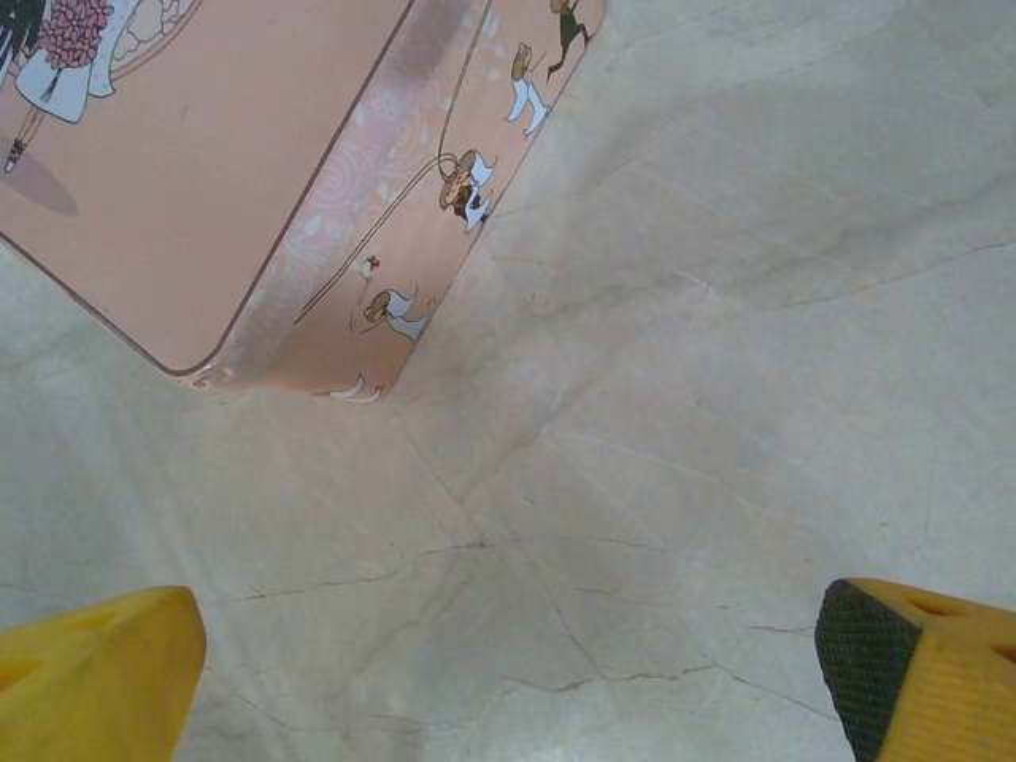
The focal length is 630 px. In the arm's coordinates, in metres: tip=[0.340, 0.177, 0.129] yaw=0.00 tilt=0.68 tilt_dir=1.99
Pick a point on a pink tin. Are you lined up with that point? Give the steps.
Pink tin: pixel (207, 175)
Where the gripper would land, going straight down: (621, 544)
Error right in the picture: about -0.092 m
Error up in the picture: about 0.100 m
Picture right, in the arm's axes = (cos(yaw), sin(yaw)) = (cos(0.00), sin(0.00)) = (1.000, 0.000)
Picture up, in the arm's axes = (-sin(yaw), cos(yaw)) = (0.000, 1.000)
Move = error right * picture right + error up * picture up = -0.092 * (1.000, 0.000) + 0.100 * (0.000, 1.000) = (-0.092, 0.100) m
New position = tip + move = (0.340, 0.177) + (-0.092, 0.100) = (0.248, 0.277) m
Length of the move = sqrt((-0.092)^2 + 0.100^2) = 0.136 m
Lined up (within 0.02 m)? 0.136 >= 0.02, so no
